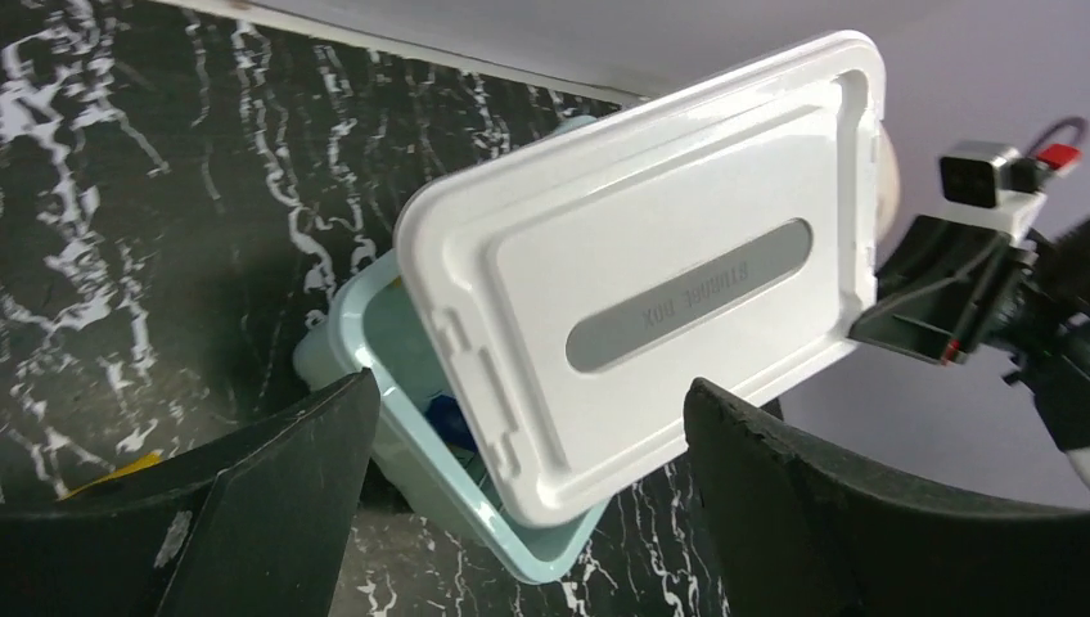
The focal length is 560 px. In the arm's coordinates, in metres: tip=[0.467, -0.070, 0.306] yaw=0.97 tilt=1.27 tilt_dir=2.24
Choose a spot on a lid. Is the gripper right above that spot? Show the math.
Lid: at (638, 260)
Where the gripper would land: (222, 429)
Error right in the picture ≈ 0.124 m
Error up in the picture ≈ 0.080 m
Picture right, in the arm's axes = (cos(yaw), sin(yaw)) = (cos(0.97), sin(0.97)) = (0.565, 0.825)
Picture up, in the arm's axes = (-sin(yaw), cos(yaw)) = (-0.825, 0.565)
Move = error right × picture right + error up × picture up = 0.124 × (0.565, 0.825) + 0.080 × (-0.825, 0.565) = (0.004, 0.147) m
Goal = tip + move = (0.467, -0.070) + (0.004, 0.147) = (0.471, 0.077) m
Distance to move = √(0.004² + 0.147²) = 0.147 m
Lined up (within 0.02 m)? 0.147 ≥ 0.02, so no
